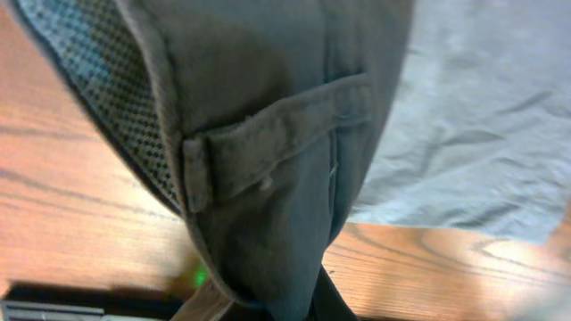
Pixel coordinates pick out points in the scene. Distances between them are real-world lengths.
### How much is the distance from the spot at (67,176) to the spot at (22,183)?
4.1 centimeters

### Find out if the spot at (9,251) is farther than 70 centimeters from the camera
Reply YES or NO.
NO

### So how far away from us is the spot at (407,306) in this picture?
41.7 centimeters

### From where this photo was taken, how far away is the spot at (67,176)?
27.2 centimeters

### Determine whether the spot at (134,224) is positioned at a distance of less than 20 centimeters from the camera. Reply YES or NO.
NO

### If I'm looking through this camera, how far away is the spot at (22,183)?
27.0 centimeters

